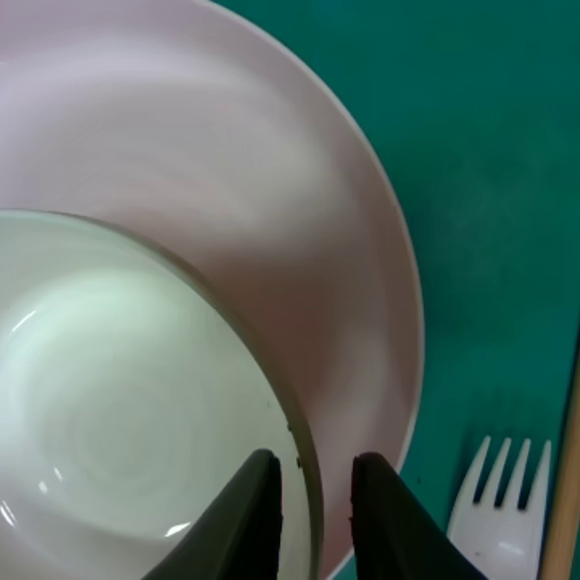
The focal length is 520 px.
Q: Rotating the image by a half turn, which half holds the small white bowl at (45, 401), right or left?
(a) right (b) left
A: (a) right
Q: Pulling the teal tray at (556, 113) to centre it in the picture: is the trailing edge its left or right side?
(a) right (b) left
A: (a) right
